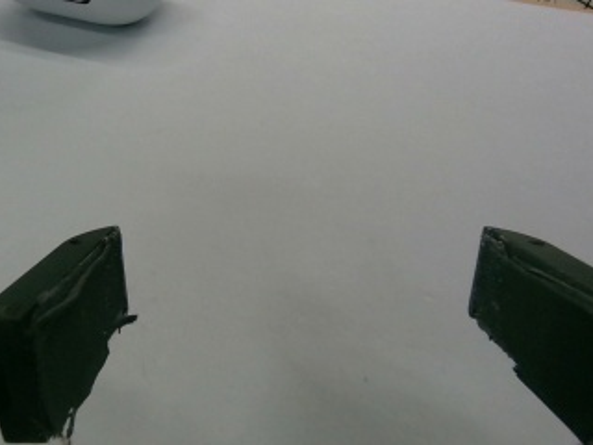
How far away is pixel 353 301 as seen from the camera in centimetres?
16.2

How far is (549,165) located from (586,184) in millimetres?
18

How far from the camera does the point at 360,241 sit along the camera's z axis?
18.0 cm

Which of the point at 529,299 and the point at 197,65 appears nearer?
the point at 529,299

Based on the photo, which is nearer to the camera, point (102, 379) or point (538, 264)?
point (538, 264)

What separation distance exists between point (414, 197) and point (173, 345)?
12.8 centimetres

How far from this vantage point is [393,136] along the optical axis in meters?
0.223

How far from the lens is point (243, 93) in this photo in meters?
0.237

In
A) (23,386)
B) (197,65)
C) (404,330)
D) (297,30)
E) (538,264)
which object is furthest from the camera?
(297,30)

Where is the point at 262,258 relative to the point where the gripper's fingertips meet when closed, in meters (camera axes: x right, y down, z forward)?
(-0.014, 0.009, 0.058)

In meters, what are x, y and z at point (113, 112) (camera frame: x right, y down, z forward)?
(-0.103, -0.062, 0.220)

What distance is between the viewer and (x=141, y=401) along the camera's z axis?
0.132 metres

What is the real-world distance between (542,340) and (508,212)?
0.132m

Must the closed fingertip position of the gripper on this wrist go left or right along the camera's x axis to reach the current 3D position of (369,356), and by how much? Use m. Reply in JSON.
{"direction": "right", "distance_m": 0.027}

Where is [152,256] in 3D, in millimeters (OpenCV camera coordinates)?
(-61, 15, 166)

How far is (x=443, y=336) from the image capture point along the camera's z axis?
15.7 centimetres

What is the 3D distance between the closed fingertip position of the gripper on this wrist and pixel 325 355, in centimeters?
5.6

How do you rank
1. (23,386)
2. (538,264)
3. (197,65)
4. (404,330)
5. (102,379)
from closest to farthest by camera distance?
(23,386) → (538,264) → (102,379) → (404,330) → (197,65)

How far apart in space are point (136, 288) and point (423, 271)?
11.8 centimetres

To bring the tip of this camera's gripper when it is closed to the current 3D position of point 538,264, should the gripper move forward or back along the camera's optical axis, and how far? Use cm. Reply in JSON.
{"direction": "back", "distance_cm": 3.3}

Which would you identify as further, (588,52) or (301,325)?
(588,52)

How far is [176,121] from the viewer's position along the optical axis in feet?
0.716

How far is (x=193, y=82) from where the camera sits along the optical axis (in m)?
0.241

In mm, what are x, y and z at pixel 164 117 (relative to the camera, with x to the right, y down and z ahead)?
(-74, -59, 220)

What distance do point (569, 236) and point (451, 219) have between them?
0.052 metres

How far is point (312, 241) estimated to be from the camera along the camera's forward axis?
17.7 centimetres

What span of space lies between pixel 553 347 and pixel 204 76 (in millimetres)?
227
